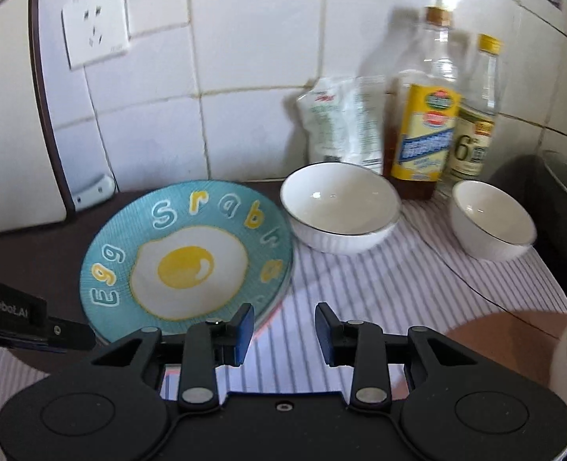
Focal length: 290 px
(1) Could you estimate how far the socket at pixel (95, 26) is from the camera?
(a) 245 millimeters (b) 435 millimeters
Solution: a
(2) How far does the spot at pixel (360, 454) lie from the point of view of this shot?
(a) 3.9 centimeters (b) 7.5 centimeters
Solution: a
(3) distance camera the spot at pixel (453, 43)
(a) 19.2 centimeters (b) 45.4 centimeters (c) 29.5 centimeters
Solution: c
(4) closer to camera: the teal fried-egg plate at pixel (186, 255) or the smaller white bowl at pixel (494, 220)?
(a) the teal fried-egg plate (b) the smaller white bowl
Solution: a
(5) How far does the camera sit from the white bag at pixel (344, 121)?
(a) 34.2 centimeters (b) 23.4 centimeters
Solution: a
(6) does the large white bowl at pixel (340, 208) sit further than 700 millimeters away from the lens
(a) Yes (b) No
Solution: b
